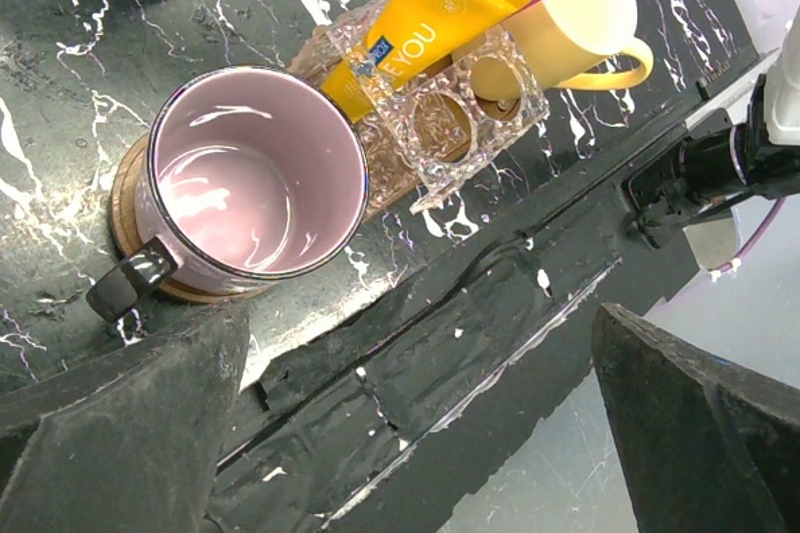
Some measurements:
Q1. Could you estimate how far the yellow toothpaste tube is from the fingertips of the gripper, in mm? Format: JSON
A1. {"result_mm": 145}

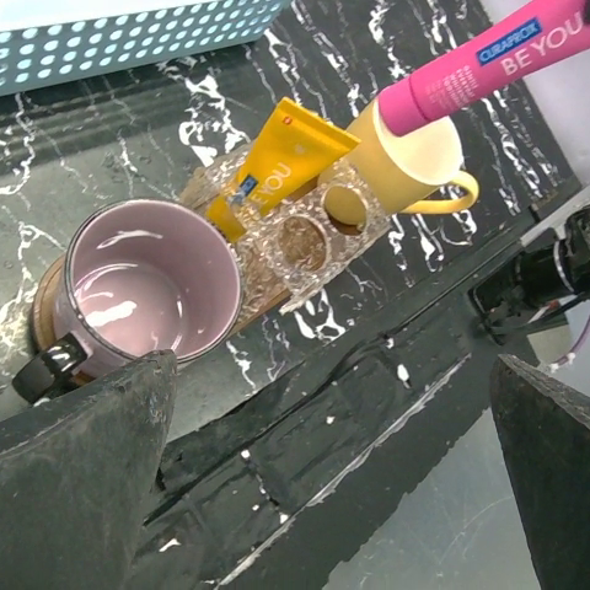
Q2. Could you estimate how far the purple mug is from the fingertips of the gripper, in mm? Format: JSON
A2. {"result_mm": 223}

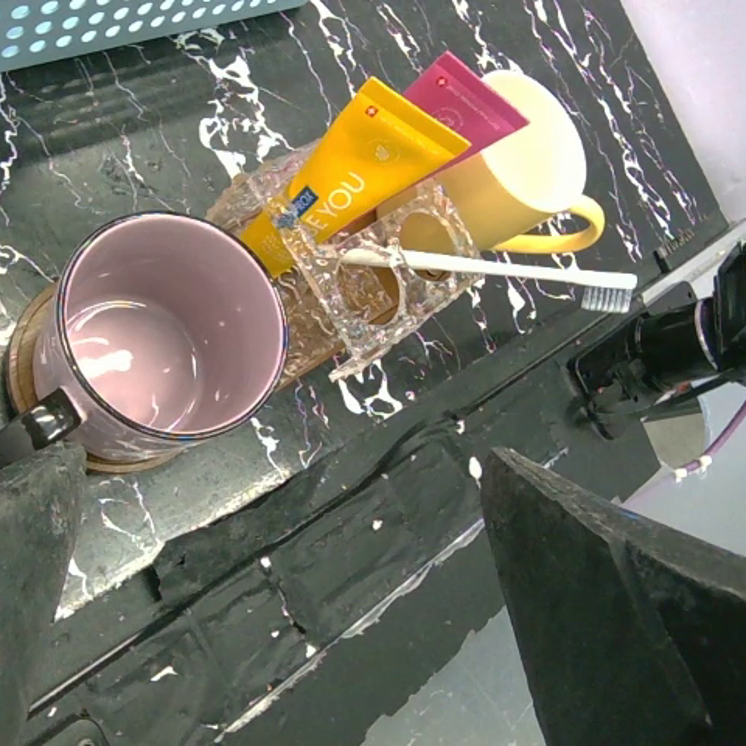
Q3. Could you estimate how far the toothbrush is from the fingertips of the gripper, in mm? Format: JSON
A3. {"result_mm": 226}

